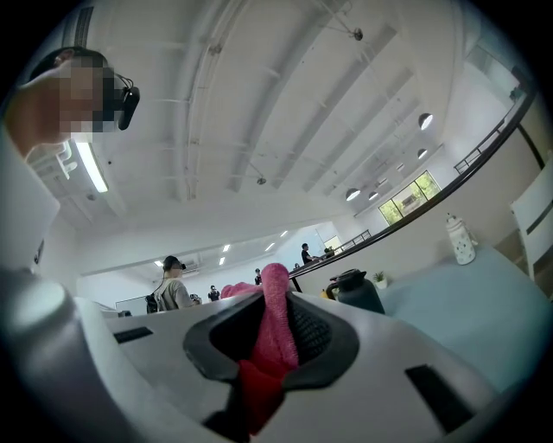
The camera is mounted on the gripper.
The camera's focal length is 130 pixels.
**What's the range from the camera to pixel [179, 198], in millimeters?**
2638 millimeters

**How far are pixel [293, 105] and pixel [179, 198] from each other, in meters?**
3.264 meters

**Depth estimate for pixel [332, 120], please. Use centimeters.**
266.6 centimeters

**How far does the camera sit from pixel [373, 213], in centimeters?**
551.0 centimeters

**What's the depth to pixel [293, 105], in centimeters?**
209.8 centimeters

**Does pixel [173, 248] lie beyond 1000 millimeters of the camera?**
yes

